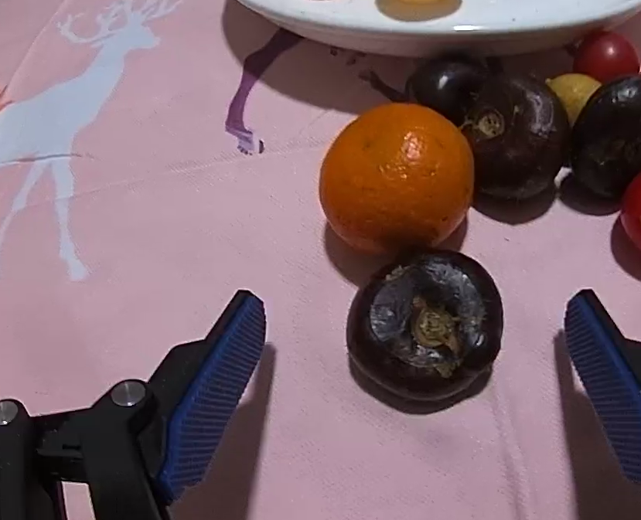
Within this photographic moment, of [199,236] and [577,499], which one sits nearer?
[577,499]

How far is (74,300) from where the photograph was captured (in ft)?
0.539

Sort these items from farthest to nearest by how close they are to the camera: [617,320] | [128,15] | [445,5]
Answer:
[128,15]
[445,5]
[617,320]

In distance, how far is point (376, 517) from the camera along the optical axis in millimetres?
111

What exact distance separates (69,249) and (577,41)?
0.222 m

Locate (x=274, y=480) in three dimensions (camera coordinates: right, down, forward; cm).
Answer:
(-1.5, 6.1, 12.2)

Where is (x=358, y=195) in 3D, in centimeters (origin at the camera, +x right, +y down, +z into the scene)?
(1.0, -1.7, 12.6)

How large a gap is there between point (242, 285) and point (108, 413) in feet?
0.263

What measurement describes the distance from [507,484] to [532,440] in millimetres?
14

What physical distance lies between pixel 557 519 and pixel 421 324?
64 mm

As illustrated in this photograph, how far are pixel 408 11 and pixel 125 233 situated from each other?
15.8cm

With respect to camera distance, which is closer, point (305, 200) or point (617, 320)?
point (617, 320)

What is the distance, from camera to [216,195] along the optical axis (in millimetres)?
177

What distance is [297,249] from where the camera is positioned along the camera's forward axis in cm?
15.7

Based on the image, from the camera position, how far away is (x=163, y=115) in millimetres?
208

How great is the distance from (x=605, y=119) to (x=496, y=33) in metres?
0.051

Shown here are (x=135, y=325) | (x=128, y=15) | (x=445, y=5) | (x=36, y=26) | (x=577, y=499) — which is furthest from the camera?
(x=36, y=26)

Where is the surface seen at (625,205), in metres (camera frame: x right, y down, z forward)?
(0.089, -0.014, 0.118)

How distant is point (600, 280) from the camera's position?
0.413ft

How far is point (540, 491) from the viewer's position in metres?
0.103

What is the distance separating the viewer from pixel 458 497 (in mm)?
108

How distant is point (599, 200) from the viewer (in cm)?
13.8

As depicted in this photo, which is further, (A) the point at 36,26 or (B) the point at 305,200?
(A) the point at 36,26
